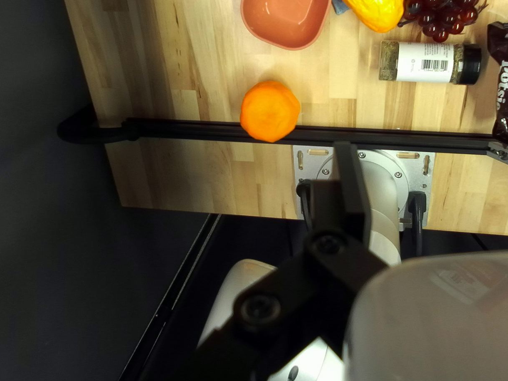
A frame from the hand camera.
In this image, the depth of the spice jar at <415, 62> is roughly 47.3 cm.
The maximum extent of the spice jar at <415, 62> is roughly 10.6 cm.
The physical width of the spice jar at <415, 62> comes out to 4.1 cm.
